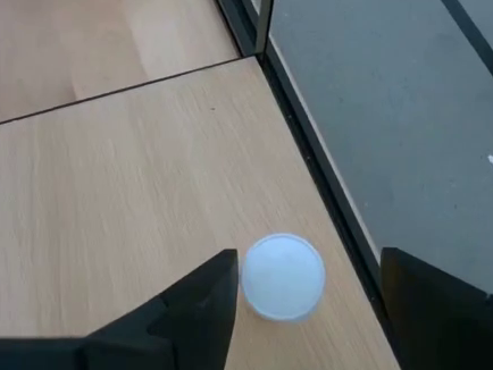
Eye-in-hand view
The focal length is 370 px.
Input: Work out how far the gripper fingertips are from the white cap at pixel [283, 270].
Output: Around 0.8 centimeters.
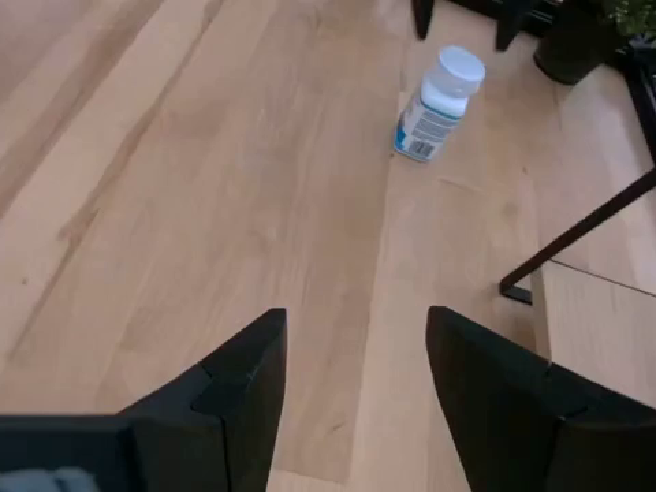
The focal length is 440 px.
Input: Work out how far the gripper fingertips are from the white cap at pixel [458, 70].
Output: Around 27.6 centimeters.
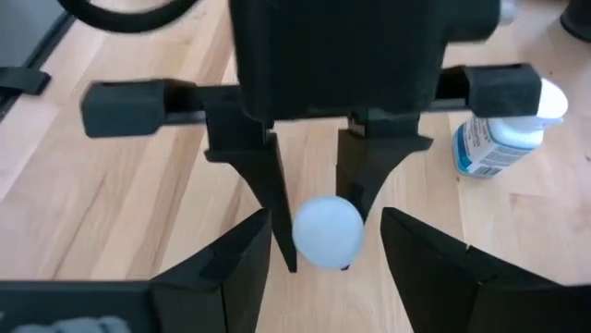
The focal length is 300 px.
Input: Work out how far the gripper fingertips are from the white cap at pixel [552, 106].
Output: Around 20.0 centimeters.
